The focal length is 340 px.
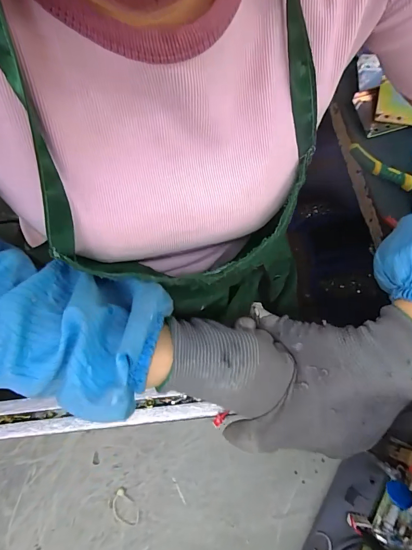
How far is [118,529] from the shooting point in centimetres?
33.2

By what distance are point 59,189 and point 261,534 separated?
347mm

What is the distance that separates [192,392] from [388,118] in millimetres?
462

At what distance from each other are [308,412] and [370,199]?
0.317 metres

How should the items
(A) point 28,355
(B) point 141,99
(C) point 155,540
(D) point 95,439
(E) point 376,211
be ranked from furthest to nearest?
1. (E) point 376,211
2. (D) point 95,439
3. (C) point 155,540
4. (A) point 28,355
5. (B) point 141,99

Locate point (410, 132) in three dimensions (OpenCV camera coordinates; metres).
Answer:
(0.281, -0.196, 0.470)

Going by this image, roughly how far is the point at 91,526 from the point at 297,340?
10.84 inches

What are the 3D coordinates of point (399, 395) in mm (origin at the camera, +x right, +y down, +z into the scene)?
(135, 84, 239)

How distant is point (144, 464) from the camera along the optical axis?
35.4 cm

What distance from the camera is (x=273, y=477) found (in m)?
0.341

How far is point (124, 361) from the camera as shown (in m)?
0.206

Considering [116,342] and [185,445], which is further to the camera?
[185,445]

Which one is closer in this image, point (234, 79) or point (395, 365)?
point (234, 79)

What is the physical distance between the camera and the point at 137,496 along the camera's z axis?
1.121 feet

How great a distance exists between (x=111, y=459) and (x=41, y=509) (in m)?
0.078

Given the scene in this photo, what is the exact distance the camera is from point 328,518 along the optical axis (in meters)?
0.322

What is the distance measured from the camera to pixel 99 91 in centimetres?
17.4

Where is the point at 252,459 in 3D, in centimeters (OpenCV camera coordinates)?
(4.8, 18.8, 34.9)

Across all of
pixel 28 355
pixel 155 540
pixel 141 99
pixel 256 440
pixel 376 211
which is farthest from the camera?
pixel 376 211

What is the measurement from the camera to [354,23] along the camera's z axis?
19.2 centimetres

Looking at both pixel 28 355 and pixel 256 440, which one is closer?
pixel 28 355

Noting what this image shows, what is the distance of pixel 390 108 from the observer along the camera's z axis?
0.473m

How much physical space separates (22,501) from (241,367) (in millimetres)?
292
